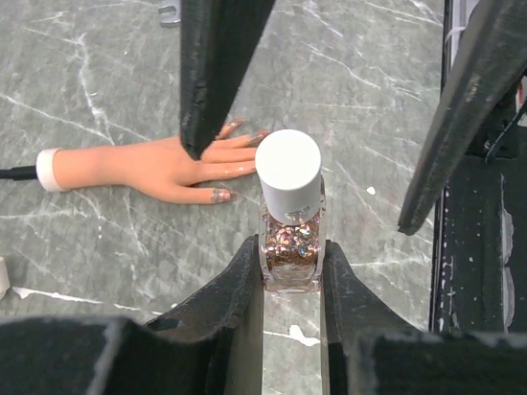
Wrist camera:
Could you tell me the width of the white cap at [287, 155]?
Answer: 14mm
